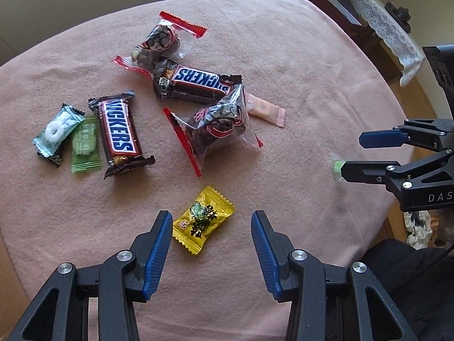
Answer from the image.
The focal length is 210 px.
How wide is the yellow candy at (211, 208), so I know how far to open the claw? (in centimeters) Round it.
2
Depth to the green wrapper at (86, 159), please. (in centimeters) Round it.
14
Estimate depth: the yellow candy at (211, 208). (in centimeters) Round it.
15
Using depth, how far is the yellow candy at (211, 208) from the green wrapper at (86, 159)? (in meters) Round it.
0.10
